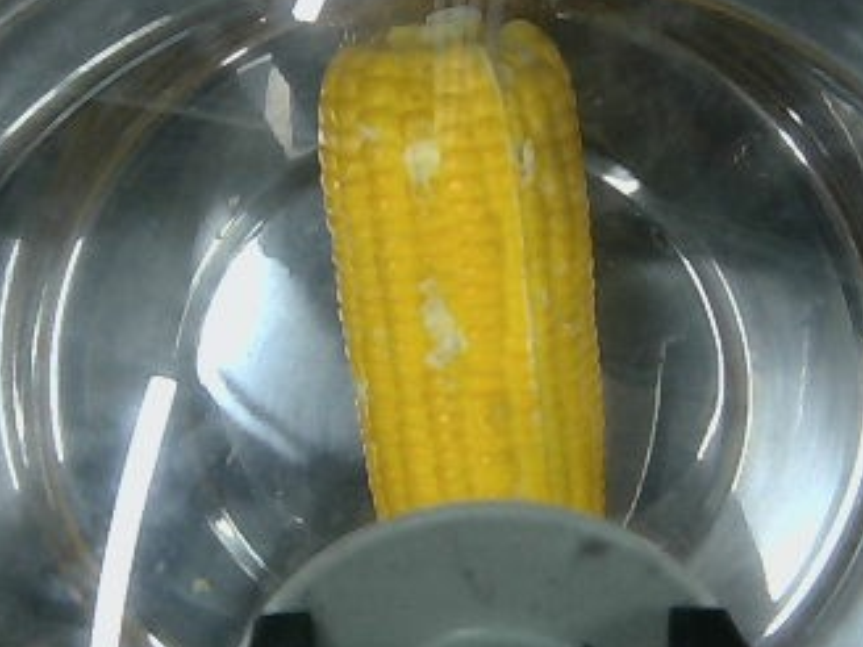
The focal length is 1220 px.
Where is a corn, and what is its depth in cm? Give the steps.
Position in the image: (459, 290)
Edges: (338, 283), (594, 254)
Span in the image = sqrt((594 - 338)**2 + (283 - 254)**2) = 258 px
True span ~ 5.0 cm
Distance = focal length * true span / span in the image = 1220 * 5.0 / 258 = 23.6 cm
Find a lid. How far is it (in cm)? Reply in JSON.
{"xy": [27, 393], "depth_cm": 25.3}
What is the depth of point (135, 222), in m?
0.260
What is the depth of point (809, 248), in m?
0.257
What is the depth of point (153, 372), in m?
0.281
